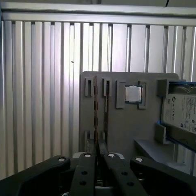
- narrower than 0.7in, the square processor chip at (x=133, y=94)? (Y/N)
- N
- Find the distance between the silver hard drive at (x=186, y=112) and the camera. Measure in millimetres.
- ~263mm
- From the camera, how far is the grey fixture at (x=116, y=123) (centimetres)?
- ~34.2cm
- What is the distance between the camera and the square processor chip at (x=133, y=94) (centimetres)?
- ~33.0cm
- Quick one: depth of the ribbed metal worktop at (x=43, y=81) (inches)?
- ~13.3in
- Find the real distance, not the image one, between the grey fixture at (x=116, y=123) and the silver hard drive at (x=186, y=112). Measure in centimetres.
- ~13.1cm
